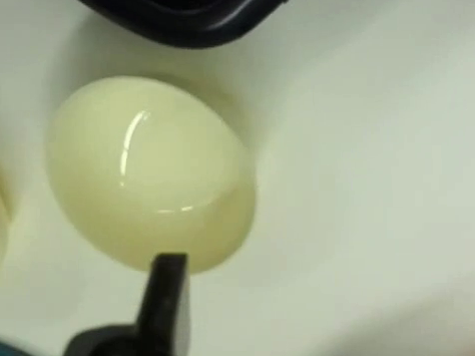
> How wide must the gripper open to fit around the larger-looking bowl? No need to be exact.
8 cm
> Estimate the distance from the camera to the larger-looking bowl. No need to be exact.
30 cm
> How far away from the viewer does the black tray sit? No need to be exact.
23 cm
